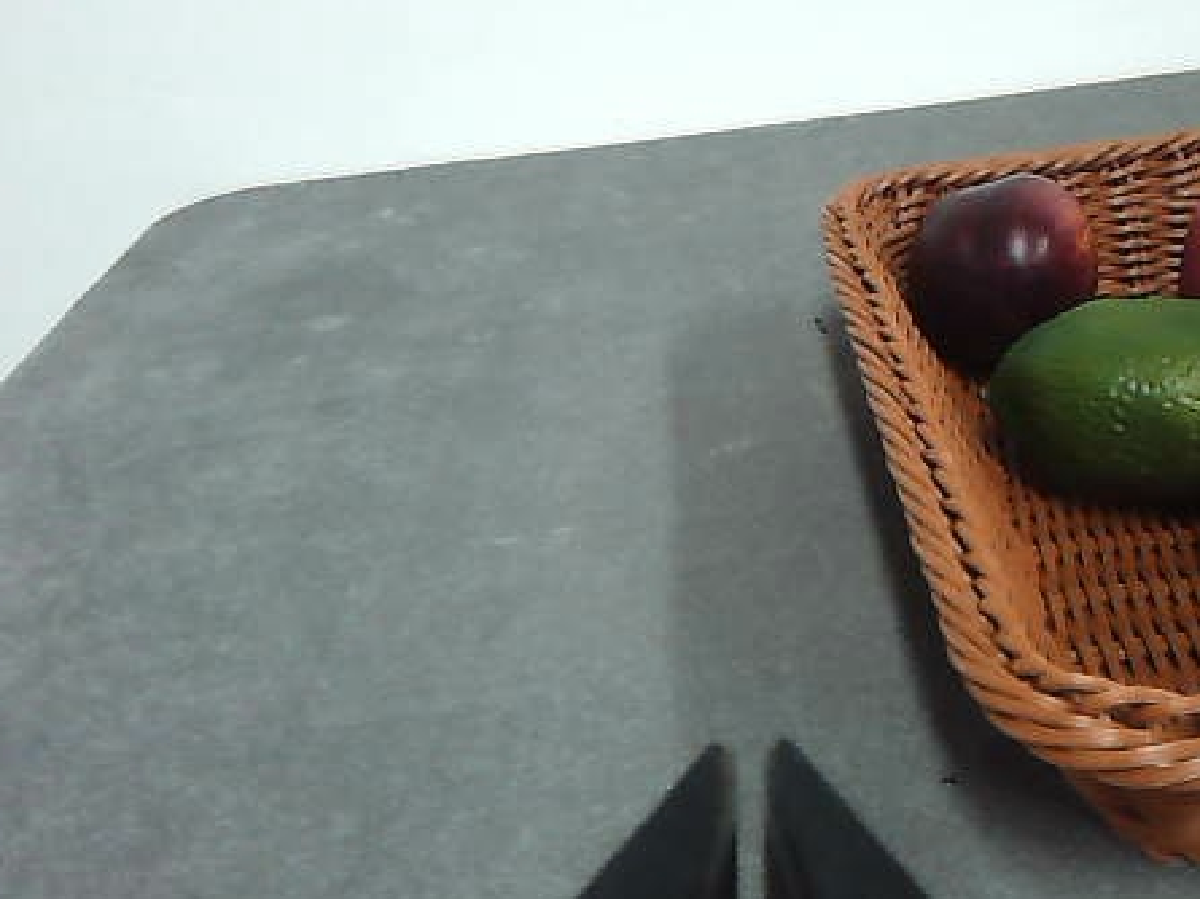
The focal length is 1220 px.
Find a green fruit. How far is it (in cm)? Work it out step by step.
Location: (1128, 402)
Opposite edges: (1155, 297), (1155, 501)
Span in pixels = 501 - 297 = 204 px
Actual span ≈ 5.5 cm
Depth = focal length · actual span / span in pixels = 1220 · 5.5 / 204 = 32.9 cm
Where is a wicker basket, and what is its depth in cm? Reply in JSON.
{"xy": [1088, 617], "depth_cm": 30.0}
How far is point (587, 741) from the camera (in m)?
0.298
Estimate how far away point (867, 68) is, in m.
0.697
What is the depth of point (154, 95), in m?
0.667
